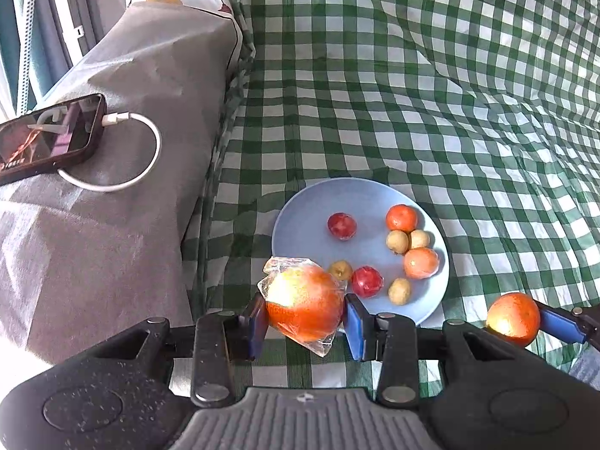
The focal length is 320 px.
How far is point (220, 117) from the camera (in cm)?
42.5
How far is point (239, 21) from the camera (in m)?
0.473
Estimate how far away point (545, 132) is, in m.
0.553
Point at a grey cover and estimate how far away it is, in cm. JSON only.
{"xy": [73, 265], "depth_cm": 16.0}
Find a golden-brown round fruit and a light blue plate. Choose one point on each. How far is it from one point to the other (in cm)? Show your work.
Golden-brown round fruit: pixel (400, 288), depth ≈ 30.6 cm
Light blue plate: pixel (301, 234), depth ≈ 34.6 cm
Gap across the image ≈ 11.4 cm
Depth gap = 34.6 - 30.6 = 4.0 cm
Total distance = √(gap across the image² + depth gap²) = √(11.4² + 4.0²) = 12.1 cm
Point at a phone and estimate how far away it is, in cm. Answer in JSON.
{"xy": [47, 139], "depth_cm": 17.8}
